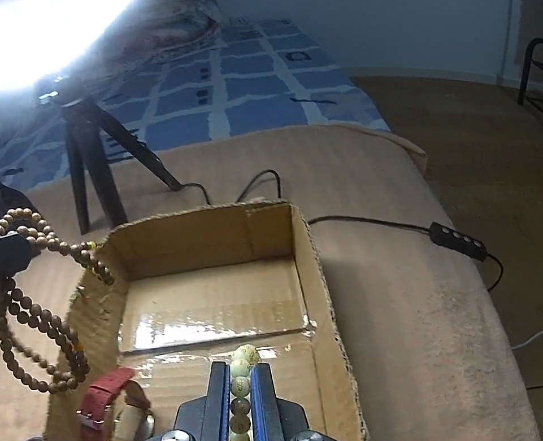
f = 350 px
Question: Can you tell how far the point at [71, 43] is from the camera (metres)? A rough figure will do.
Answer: 0.21

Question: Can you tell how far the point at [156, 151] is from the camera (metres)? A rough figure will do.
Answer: 0.51

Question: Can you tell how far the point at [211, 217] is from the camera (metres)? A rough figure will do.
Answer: 0.28

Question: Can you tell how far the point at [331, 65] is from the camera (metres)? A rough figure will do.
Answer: 0.75

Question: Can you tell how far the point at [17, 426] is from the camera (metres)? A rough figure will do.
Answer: 0.20

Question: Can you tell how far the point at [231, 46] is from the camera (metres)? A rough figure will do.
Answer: 0.97

